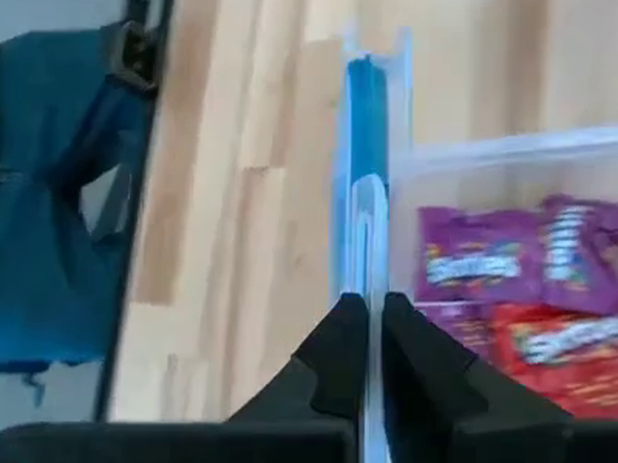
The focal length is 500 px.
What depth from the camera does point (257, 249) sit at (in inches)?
14.99

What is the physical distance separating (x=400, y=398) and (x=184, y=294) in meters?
0.345

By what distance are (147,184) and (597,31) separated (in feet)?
1.169

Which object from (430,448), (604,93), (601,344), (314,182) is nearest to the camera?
(430,448)

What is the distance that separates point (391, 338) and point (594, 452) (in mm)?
50

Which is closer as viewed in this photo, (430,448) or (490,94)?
(430,448)

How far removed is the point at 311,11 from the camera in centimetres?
39.6

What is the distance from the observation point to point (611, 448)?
3.4cm

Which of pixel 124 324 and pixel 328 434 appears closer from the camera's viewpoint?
pixel 328 434

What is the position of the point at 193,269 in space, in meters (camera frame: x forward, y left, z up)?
(0.404, 0.092, -0.030)

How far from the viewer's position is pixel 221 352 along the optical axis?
1.245 ft

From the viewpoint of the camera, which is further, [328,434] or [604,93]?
[604,93]

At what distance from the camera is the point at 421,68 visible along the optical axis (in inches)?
13.61

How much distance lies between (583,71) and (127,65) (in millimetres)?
342

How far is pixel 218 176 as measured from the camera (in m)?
0.410

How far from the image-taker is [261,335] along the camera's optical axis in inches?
14.42

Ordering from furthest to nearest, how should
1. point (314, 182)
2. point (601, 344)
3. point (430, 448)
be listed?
point (314, 182), point (601, 344), point (430, 448)

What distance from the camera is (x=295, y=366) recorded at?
0.235 ft

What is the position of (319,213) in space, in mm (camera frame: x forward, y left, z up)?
(363, -7, 13)

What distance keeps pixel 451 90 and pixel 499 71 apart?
32mm

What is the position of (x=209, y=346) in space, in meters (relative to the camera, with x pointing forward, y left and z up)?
(0.386, 0.076, -0.088)

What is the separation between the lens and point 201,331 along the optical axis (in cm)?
39.1

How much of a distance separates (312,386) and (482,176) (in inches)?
10.94
